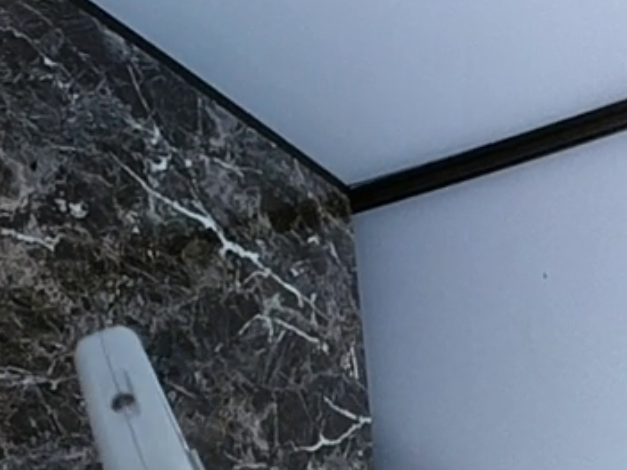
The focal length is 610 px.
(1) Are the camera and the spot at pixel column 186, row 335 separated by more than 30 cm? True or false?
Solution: True.
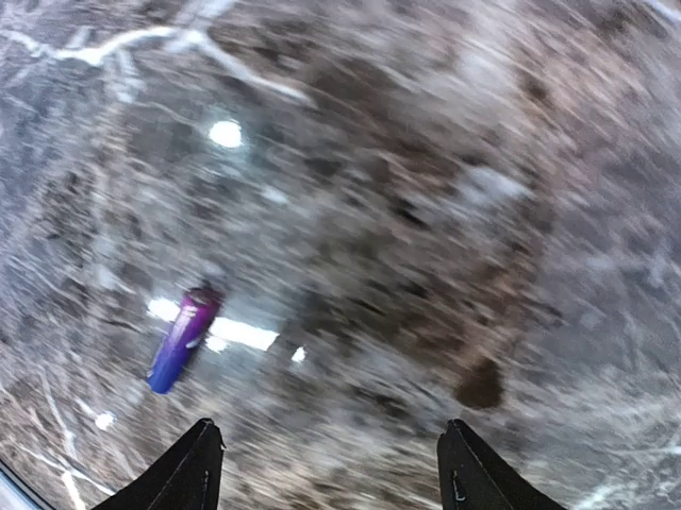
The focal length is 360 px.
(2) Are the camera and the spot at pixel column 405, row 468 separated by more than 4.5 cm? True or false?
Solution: True.
